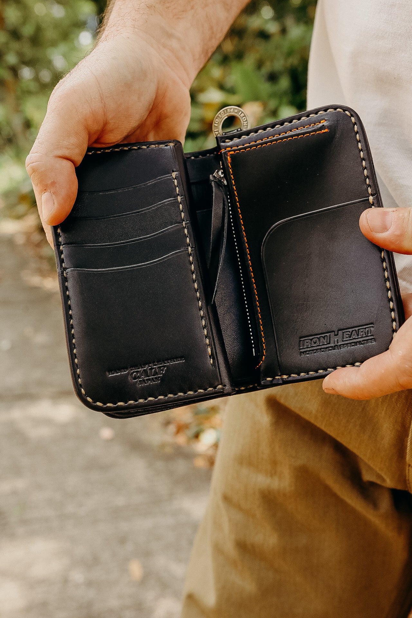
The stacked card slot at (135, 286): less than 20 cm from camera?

No

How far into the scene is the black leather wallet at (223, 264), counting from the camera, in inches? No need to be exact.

14 in

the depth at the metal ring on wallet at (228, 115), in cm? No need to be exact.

35 cm

